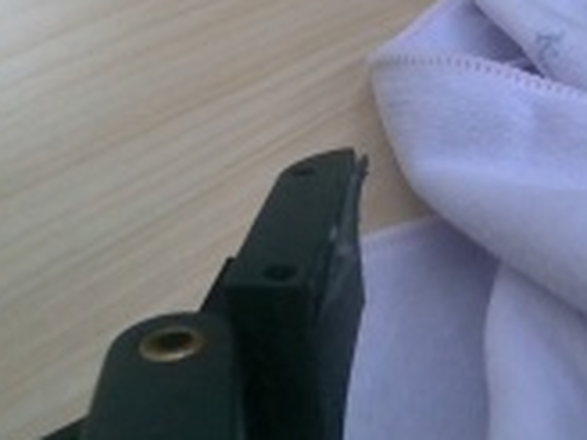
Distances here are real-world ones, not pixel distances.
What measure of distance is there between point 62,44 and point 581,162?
0.168 meters

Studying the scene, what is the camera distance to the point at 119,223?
22.1 centimetres

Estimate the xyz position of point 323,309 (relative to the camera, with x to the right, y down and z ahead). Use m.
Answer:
(0.003, 0.009, 0.079)

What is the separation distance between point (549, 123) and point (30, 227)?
13.9cm

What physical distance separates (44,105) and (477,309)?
14.1 cm

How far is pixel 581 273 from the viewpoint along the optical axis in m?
0.176

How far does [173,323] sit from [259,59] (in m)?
0.204

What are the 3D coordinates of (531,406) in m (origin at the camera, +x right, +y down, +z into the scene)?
(0.057, 0.045, 0.183)

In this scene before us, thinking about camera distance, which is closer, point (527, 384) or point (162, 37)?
point (527, 384)

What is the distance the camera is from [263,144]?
24.5 centimetres

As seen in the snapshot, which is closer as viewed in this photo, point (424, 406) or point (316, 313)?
point (316, 313)

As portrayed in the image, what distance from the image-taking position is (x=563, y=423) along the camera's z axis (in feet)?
0.589

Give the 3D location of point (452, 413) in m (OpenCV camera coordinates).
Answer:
(0.041, 0.049, 0.199)

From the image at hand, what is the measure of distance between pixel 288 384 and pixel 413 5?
0.822 ft

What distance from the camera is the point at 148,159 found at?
9.28 inches

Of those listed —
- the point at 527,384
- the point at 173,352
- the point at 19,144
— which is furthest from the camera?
the point at 19,144

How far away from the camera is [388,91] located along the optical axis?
0.756ft

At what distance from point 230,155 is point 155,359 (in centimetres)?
17.3

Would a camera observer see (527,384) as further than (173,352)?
Yes

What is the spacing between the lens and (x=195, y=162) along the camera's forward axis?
237 millimetres

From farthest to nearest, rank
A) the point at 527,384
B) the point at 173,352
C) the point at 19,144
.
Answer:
the point at 19,144
the point at 527,384
the point at 173,352

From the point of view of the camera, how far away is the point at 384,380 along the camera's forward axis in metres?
0.201

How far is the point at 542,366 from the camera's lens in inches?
7.42
